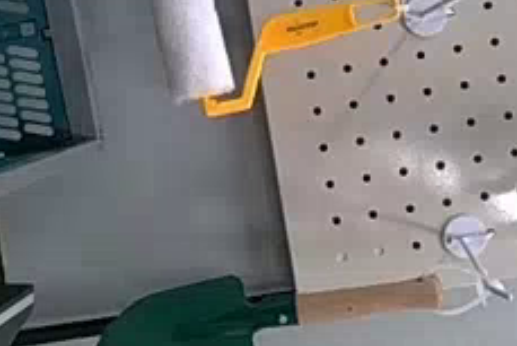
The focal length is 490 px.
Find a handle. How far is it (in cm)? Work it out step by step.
Pixel: (412, 295)
Edge pixels: (300, 309), (441, 291)
Size in pixels = √((441 - 300)² + (309 - 291)²) = 142 px
True size ≈ 8.5 cm
Distance from the camera = focal length × true size / size in pixels = 490 × 8.5 / 142 = 29.3 cm
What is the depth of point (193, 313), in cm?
29.5
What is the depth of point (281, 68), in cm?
38.8
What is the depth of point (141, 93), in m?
0.426
